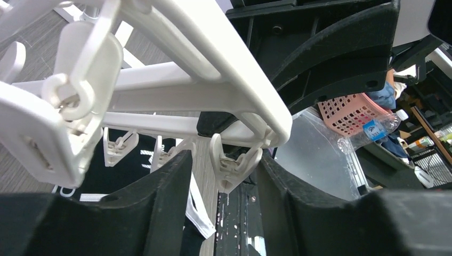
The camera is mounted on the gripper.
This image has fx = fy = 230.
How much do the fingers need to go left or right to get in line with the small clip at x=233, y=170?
For the small clip at x=233, y=170: 0.7 centimetres to the right.
